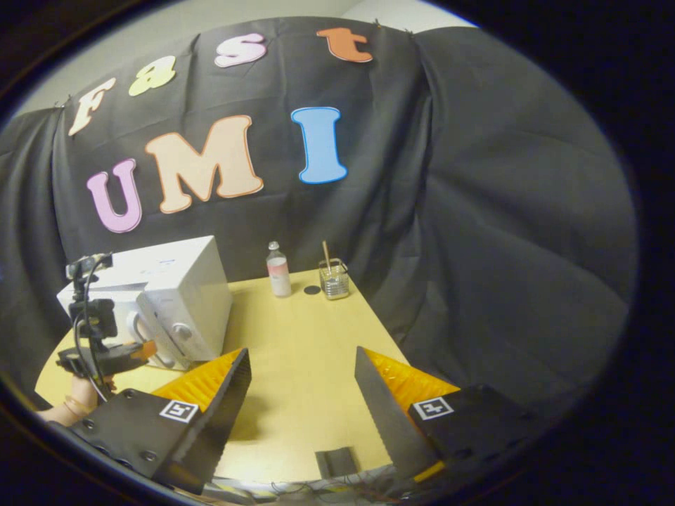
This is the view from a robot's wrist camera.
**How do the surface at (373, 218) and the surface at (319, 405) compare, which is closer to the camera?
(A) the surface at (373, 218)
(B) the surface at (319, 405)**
(B) the surface at (319, 405)

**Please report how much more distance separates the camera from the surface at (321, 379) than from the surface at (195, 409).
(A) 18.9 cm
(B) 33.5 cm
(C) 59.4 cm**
(B) 33.5 cm

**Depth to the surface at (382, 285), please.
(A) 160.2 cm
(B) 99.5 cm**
(B) 99.5 cm

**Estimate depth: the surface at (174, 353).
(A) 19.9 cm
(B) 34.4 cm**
(B) 34.4 cm

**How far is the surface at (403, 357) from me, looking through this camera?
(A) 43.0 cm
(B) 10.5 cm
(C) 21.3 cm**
(A) 43.0 cm

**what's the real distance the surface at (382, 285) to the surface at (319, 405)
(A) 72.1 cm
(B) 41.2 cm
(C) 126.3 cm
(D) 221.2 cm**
(A) 72.1 cm

